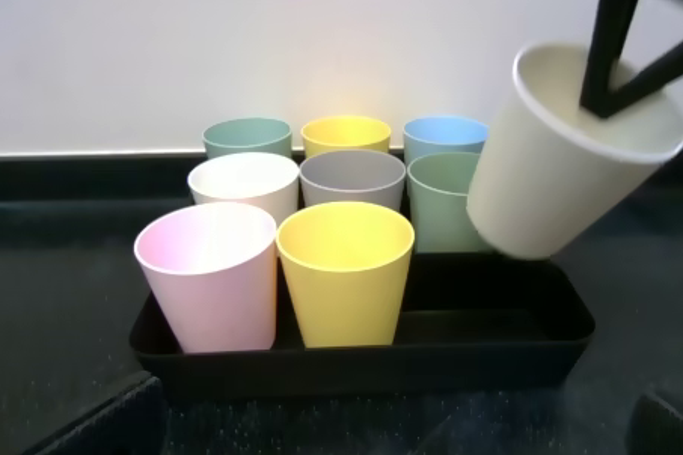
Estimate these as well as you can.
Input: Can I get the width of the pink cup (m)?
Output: 0.063 m.
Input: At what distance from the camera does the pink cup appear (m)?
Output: 0.289 m.
